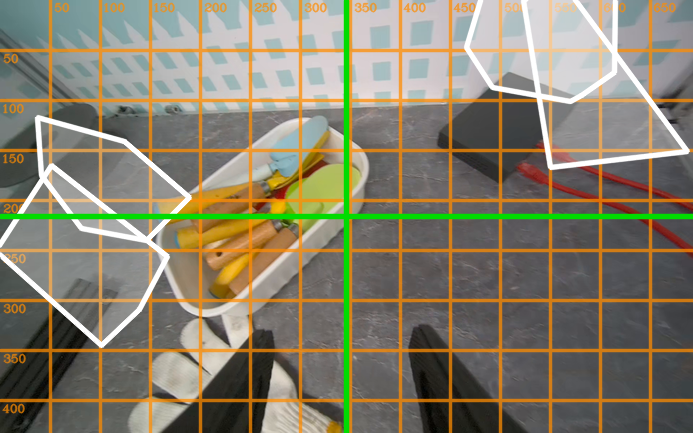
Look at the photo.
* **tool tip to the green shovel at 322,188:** 8 in
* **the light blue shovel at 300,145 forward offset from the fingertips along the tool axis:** 10 in
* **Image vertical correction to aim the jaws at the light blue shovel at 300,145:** up
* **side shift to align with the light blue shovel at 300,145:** left 2 in
